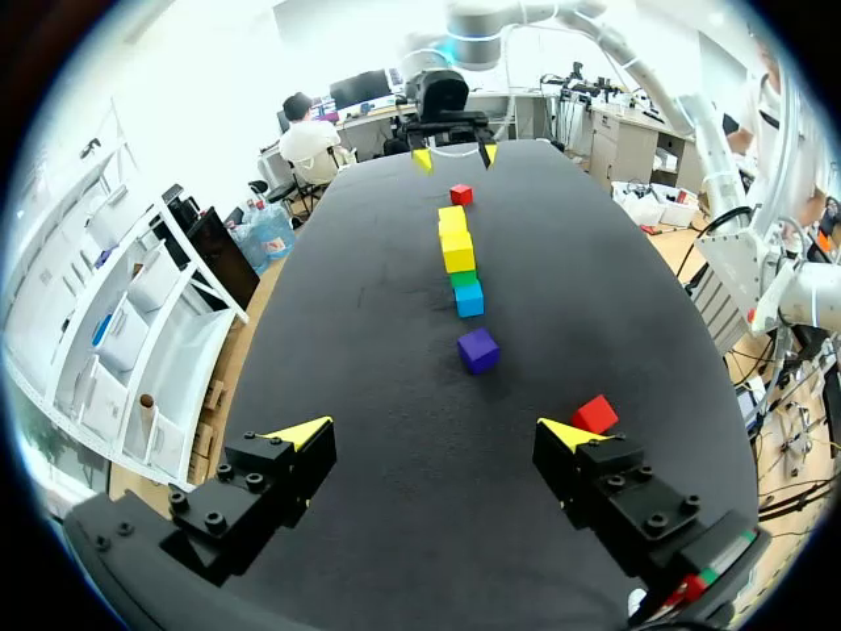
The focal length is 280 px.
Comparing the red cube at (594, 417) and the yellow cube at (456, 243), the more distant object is the yellow cube.
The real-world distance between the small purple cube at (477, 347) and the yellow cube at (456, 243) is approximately 10.8 centimeters.
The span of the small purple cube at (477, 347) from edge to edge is 3.5 centimeters.
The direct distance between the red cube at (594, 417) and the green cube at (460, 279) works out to 20.3 centimeters.
